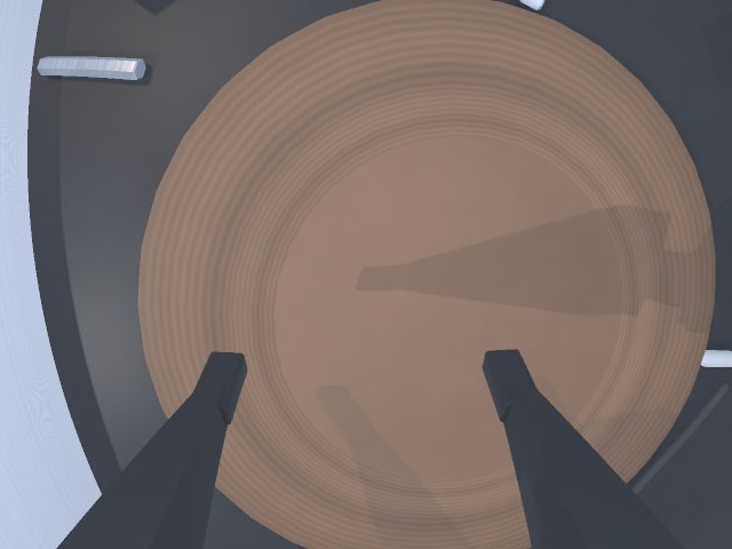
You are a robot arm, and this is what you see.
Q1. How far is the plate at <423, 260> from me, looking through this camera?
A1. Roughly 14.9 centimetres.

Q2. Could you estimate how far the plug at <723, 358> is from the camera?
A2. Its depth is about 15.2 centimetres.

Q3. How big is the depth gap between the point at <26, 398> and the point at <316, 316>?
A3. Approximately 22.8 centimetres.

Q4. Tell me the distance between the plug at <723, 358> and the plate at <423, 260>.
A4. Roughly 18.1 centimetres.

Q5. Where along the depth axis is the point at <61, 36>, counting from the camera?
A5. Roughly 13.4 centimetres from the viewpoint.

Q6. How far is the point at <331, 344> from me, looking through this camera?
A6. It's about 15.4 centimetres away.

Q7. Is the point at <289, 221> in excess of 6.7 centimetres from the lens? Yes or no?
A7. Yes.

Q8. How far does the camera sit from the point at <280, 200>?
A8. 14.2 centimetres, roughly.

